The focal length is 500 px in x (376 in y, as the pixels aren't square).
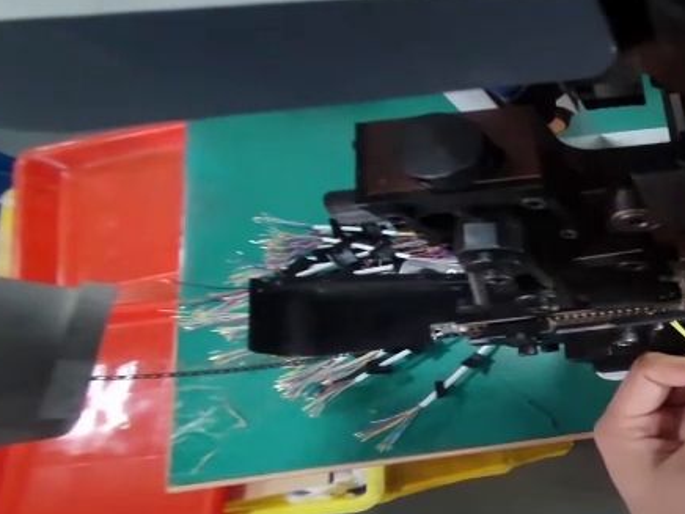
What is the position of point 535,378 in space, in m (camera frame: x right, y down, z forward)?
(0.089, 0.099, 0.346)

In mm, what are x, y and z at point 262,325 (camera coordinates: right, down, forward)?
(-32, 36, 270)

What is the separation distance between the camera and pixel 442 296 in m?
0.254

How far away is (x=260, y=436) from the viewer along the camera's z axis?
0.442 metres

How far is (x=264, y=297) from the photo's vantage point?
272mm

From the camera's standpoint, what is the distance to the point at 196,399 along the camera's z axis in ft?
1.605

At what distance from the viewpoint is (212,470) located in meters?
0.451

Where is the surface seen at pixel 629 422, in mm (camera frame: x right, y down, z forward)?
(95, 92, 206)

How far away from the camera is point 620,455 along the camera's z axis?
0.676 ft

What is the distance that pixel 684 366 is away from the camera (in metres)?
0.187

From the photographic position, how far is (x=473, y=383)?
37.1cm

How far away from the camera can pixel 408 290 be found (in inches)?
10.19
